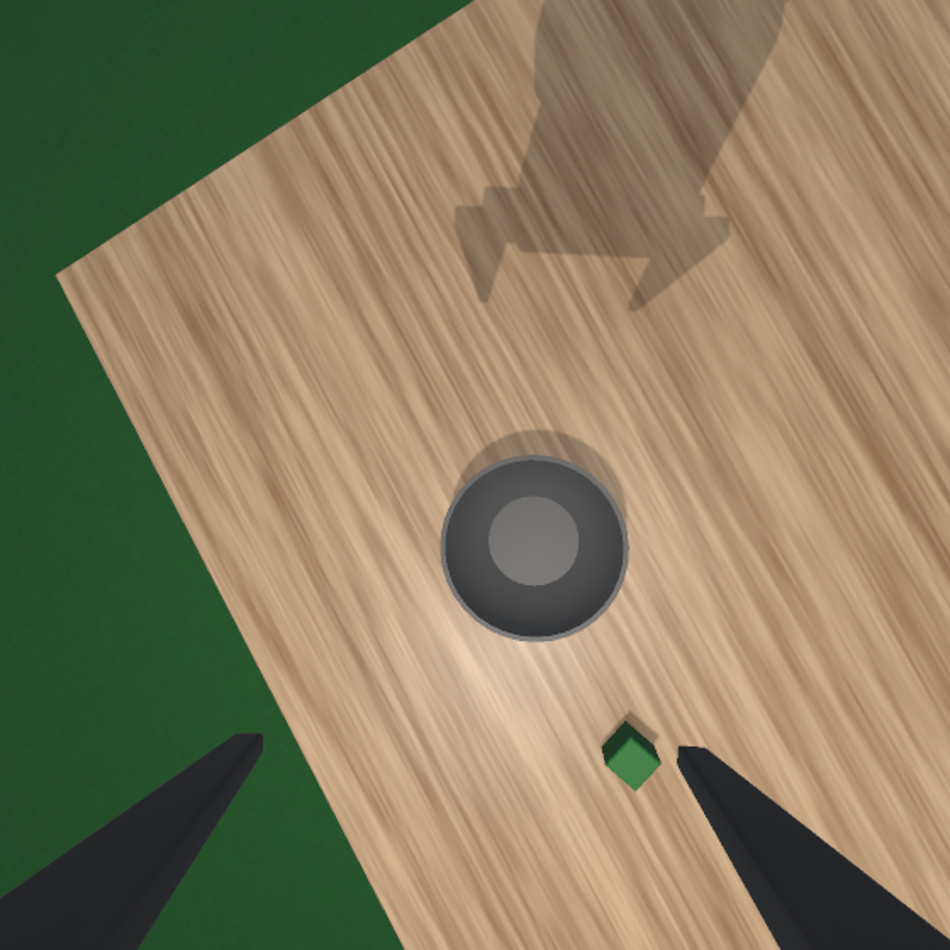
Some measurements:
> What lateral correction lines the TCP up with the bowl at (535, 548)? Reply in plain English.
Compared with the fingertips, the bowl at (535, 548) sits off to the side by 1.5 inches right.
> What move in the plane normal to the approach direction makes the tool tip face the cube at (630, 755) head-on? Reply in plain English.
Pointing the fingers straight at the cube at (630, 755) calls for a shift of 3.6 inches right and 5.6 inches down.
> Teleop here — fingers closer to the surface at (843, 523) or the surface at (455, 581)? Reply in plain English.
Comparing distances from the fingertips to the surface at (843, 523) and to the surface at (455, 581), the shorter one belongs to the surface at (455, 581).
> With respect to the gripper, is the surface at (560, 737) located on the left or on the right? Reply in plain English.
Horizontally, the surface at (560, 737) is offset from the gripper to the right.
> how far is the cube at (630, 755) in front of gripper along the direction its pointing
Reply in plain English.
For the fingertips to be even with the cube at (630, 755), the arm must advance 9.1 inches.
> From the fingertips, how far forward (along the gripper axis) is the bowl at (535, 548)? Reply in plain English.
Moving straight along its axis, the tool tip reaches the level of the bowl at (535, 548) after 10.4 inches.
